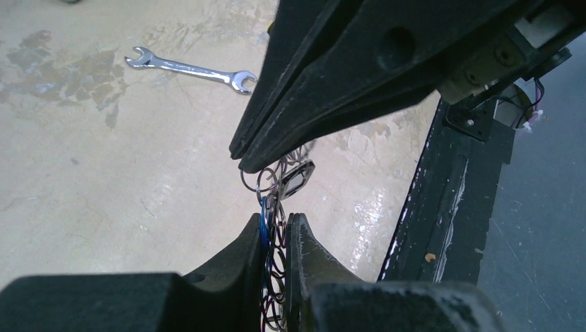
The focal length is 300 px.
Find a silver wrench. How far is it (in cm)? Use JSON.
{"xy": [190, 68], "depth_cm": 39.8}
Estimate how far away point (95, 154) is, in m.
0.340
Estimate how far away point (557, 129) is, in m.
0.468
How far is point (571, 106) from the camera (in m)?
0.493
